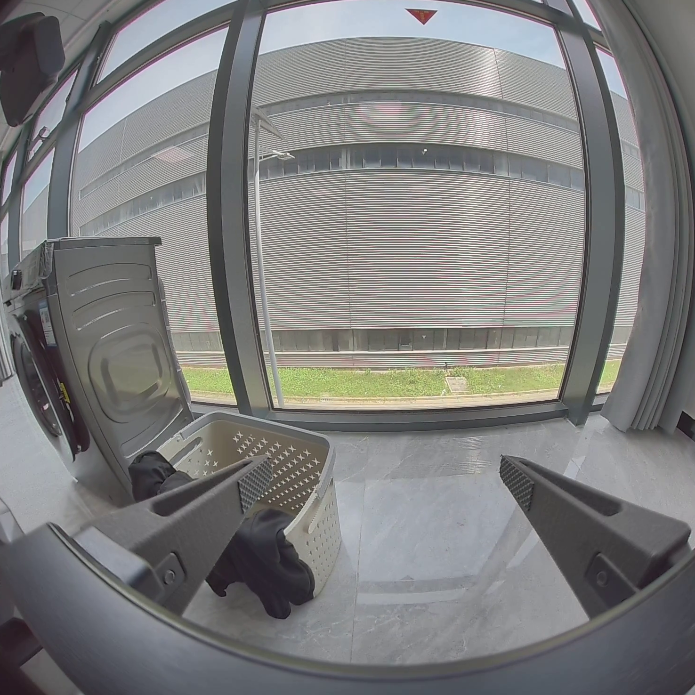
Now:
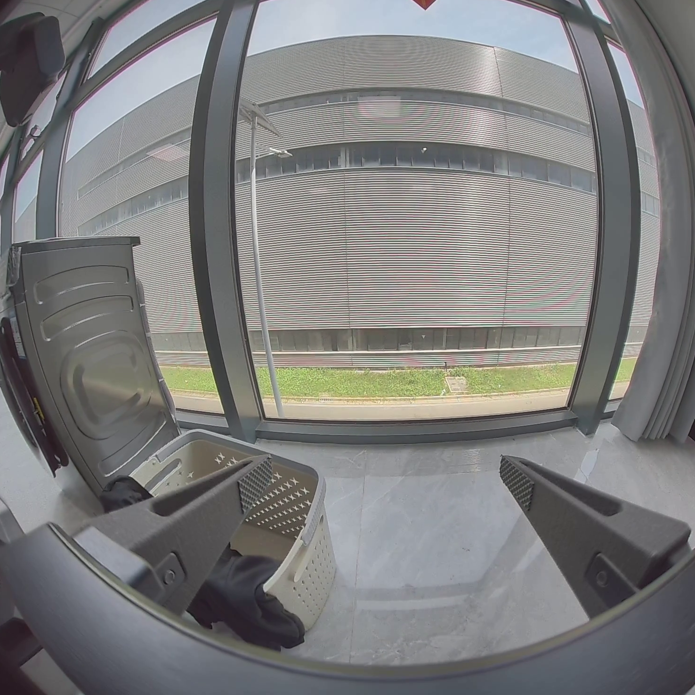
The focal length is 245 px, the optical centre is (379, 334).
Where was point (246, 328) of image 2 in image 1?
[257, 325]
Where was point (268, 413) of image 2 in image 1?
[276, 404]
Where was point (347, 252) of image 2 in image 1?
[352, 254]
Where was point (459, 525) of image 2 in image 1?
[454, 503]
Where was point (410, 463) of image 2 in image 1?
[409, 448]
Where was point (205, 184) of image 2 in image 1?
[222, 190]
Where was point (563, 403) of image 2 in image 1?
[554, 396]
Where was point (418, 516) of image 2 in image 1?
[416, 495]
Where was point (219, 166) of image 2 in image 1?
[233, 173]
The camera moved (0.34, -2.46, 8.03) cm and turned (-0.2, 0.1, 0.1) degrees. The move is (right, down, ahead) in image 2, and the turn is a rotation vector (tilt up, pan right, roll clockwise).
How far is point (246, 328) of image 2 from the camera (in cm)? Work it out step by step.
Same point in image 1: (257, 325)
Lens distortion: too large to triangulate
Depth: about 86.9 cm
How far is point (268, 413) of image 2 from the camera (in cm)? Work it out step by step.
Same point in image 1: (276, 404)
Lens distortion: too large to triangulate
Depth: about 99.2 cm
